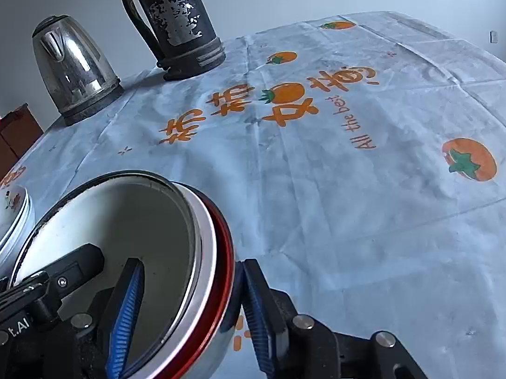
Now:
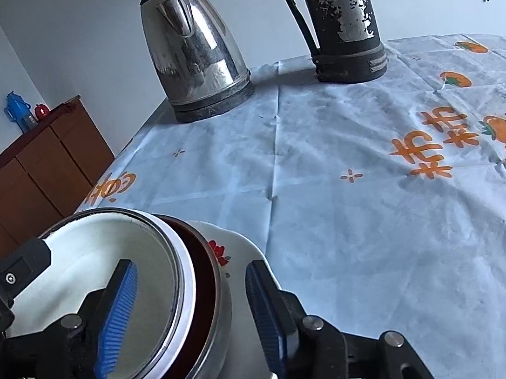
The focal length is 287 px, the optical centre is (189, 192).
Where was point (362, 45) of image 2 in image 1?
[190, 46]
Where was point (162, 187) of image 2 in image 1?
[33, 173]
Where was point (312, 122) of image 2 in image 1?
[133, 115]
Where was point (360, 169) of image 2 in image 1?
[133, 145]
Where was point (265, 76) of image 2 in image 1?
[137, 81]
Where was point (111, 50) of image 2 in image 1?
hidden
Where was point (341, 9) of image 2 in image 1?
[167, 20]
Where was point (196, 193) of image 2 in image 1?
[46, 174]
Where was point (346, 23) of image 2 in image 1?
[172, 30]
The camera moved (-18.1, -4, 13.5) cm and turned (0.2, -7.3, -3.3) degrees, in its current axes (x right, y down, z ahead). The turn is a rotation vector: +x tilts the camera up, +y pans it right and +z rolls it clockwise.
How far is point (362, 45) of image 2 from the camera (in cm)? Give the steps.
In image 1: (190, 46)
Lens distortion: too large to triangulate
Depth by eye ≈ 32.5 cm
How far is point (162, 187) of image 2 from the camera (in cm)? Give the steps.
In image 1: (33, 173)
Lens distortion: too large to triangulate
Depth by eye ≈ 35.5 cm
